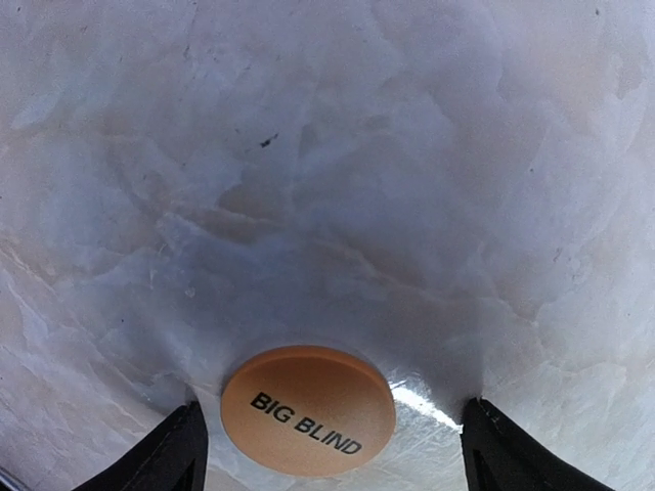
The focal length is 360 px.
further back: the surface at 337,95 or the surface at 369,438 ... the surface at 369,438
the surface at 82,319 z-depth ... 86 millimetres
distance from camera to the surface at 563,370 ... 91 millimetres
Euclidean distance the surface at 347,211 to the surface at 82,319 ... 81 millimetres
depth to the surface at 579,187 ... 75 millimetres
